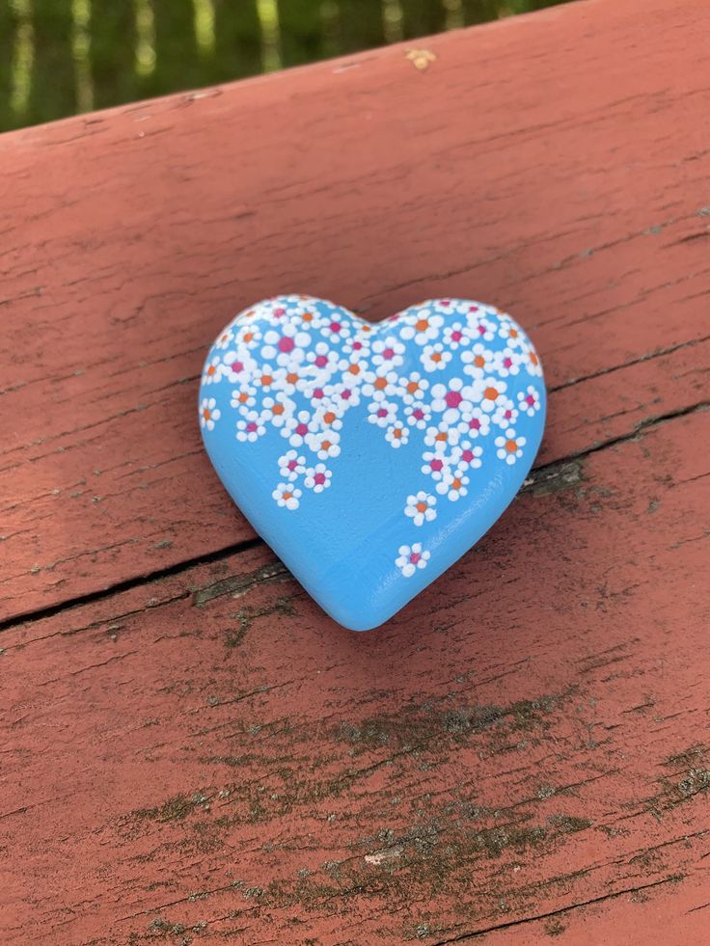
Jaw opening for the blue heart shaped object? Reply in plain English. 6.7 cm, roughly.
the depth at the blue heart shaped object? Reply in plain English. Depth: 21.1 cm.
